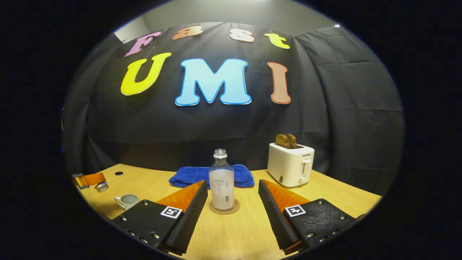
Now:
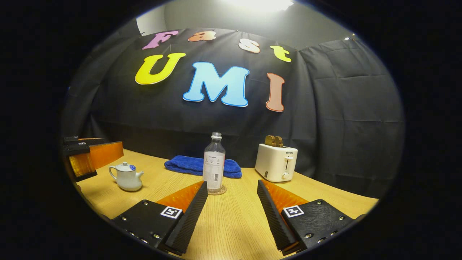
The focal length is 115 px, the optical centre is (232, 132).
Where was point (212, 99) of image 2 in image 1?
[209, 100]
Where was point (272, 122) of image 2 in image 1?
[280, 116]
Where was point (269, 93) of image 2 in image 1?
[272, 84]
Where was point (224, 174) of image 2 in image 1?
[235, 186]
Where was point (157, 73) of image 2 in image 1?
[143, 80]
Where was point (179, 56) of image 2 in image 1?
[164, 56]
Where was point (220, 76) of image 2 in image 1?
[214, 71]
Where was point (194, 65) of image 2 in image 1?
[182, 63]
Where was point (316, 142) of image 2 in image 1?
[328, 133]
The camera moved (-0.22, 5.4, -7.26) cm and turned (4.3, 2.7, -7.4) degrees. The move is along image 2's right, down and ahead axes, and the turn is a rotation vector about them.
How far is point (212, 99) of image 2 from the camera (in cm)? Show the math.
Match in image 1: (209, 100)
Lens distortion: too large to triangulate
Depth by eye ≈ 57.6 cm
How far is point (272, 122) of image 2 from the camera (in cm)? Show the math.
Match in image 1: (280, 116)
Lens distortion: small
With the camera's turn undone = (280, 116) rotated by (-4.3, -2.7, 7.4) degrees = (275, 131)
Shift in y = 131 - 122 = 9 px, too small to triangulate
Depth by eye ≈ 67.3 cm
